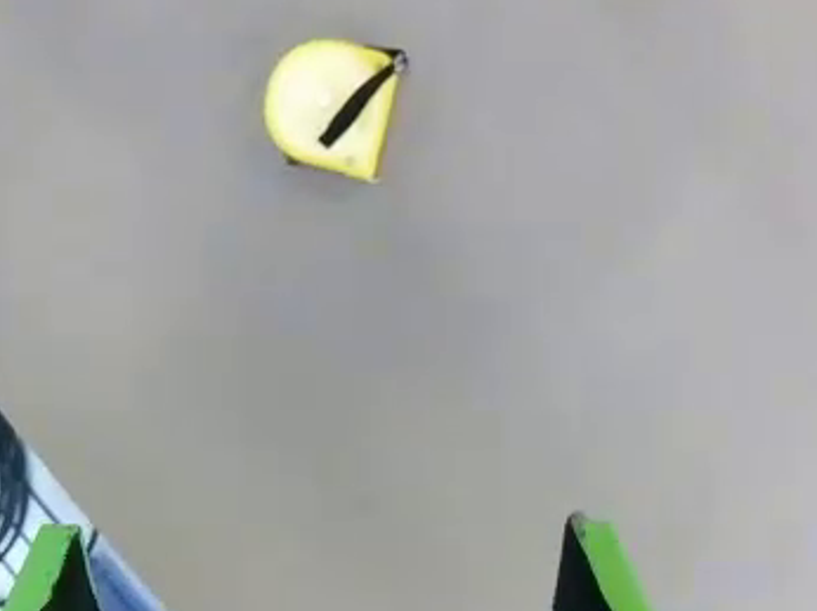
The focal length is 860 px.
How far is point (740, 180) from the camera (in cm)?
39.9
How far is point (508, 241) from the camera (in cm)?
41.0
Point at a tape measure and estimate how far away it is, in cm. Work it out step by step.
Location: (331, 107)
Edges: (265, 88), (391, 118)
Size in the image = sqrt((391 - 265)**2 + (118 - 88)**2) = 130 px
Real size ~ 5.9 cm
Depth = focal length * real size / size in the image = 860 * 5.9 / 130 = 39.0 cm
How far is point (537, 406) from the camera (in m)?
0.419
